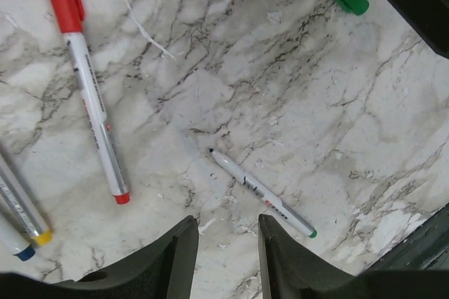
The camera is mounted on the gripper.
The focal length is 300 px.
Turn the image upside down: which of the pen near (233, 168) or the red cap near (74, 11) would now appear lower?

the red cap

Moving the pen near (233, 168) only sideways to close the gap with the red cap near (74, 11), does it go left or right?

left

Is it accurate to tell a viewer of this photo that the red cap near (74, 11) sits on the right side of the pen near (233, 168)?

no

